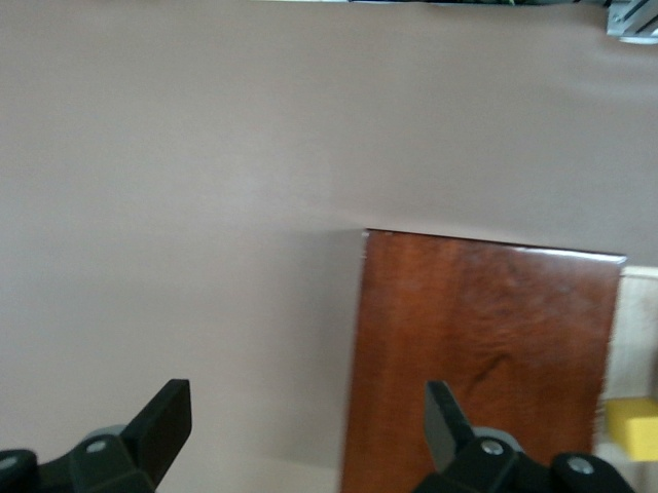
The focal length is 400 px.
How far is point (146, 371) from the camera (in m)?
0.709
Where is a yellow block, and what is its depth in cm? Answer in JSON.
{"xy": [631, 418], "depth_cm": 43.6}
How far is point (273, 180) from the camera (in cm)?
65.5
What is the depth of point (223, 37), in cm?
65.3
